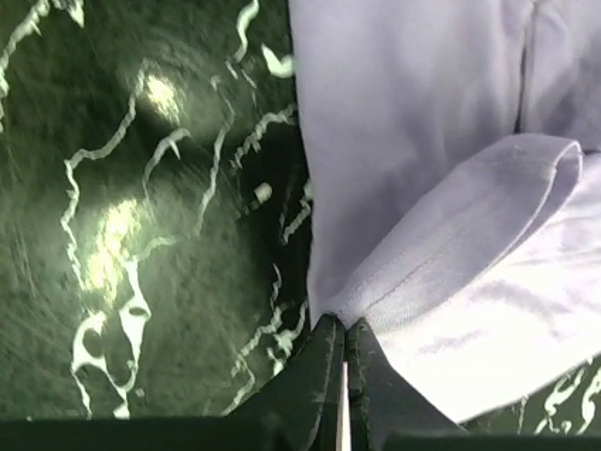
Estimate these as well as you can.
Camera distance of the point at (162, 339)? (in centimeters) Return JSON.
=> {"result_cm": 22}
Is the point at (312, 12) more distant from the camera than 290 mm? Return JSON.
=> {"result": false}
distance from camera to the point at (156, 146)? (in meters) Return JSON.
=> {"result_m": 0.20}
